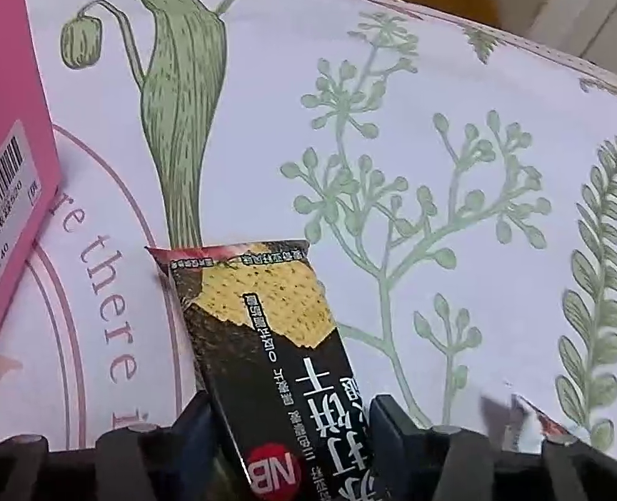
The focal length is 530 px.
Which lies at a shorter distance from the camera: the spot at pixel <57, 47> or the spot at pixel <605, 6>?
[1] the spot at pixel <605, 6>
[2] the spot at pixel <57, 47>
2
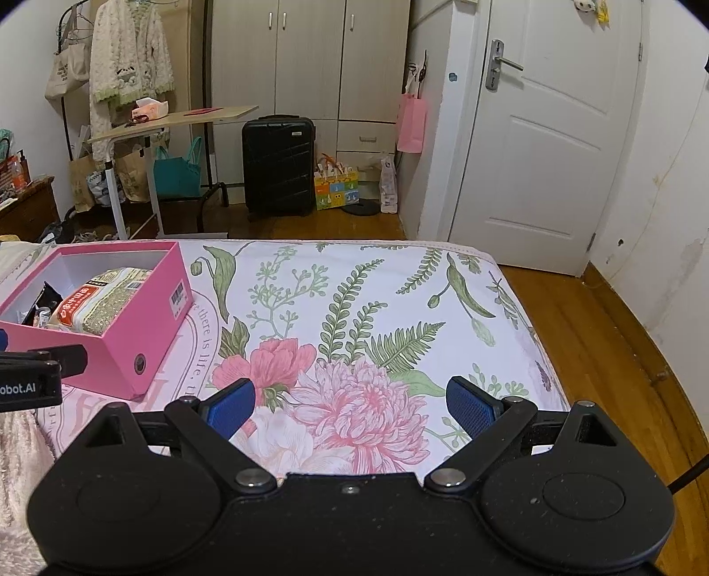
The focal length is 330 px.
Which lies at a shorter distance from the camera: the spot at pixel <443, 258> or the spot at pixel <115, 156>?
[1] the spot at pixel <443, 258>
[2] the spot at pixel <115, 156>
1
